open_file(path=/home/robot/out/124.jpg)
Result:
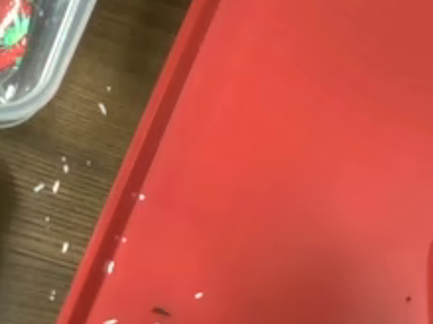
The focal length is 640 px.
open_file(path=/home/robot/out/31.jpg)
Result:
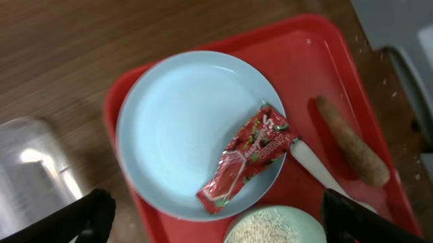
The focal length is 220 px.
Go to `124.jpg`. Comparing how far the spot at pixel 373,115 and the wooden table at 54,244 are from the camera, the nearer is the wooden table at 54,244.
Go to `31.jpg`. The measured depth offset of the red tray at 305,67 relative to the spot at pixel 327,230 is 19.6 centimetres.
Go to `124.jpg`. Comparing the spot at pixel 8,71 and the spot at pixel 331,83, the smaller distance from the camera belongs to the spot at pixel 8,71.
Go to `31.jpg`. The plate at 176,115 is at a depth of 25.9 centimetres.
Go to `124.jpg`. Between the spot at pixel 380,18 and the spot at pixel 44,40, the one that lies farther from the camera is the spot at pixel 380,18.
